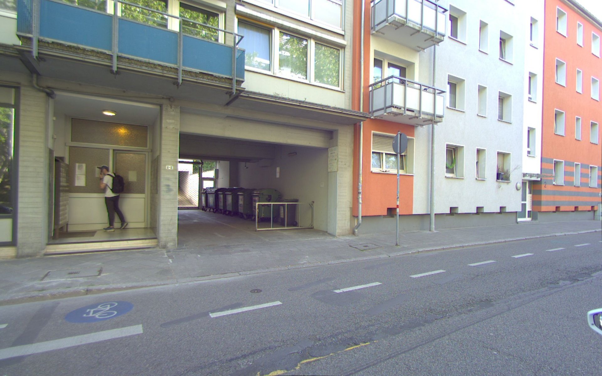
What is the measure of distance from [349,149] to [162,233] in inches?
243

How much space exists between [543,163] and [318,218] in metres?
14.1

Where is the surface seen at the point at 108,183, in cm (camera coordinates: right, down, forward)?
(-539, -17, 852)

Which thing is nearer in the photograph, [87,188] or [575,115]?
[87,188]

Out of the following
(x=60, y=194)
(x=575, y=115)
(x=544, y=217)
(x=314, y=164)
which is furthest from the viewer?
(x=575, y=115)

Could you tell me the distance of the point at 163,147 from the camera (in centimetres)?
743

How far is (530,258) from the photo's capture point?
7.51 meters

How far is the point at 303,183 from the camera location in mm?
12126

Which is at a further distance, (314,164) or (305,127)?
(314,164)

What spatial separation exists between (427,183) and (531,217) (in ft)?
29.5

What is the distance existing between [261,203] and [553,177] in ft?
57.1

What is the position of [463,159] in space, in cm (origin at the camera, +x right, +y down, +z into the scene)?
(687, -126, 1328)

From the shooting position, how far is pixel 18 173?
20.0 ft

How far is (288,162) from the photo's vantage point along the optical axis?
43.6 ft

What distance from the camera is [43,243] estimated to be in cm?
652

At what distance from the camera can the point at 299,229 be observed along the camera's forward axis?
10.6m

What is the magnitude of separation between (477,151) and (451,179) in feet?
8.69

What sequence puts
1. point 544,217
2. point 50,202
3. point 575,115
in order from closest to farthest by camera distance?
point 50,202
point 544,217
point 575,115

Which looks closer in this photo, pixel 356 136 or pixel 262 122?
pixel 262 122

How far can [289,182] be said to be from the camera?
13.2 meters

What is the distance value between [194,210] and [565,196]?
22055 millimetres

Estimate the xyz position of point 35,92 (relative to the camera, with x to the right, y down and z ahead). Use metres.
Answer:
(-5.38, -1.89, 6.21)

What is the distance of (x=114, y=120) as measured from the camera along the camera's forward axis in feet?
29.6
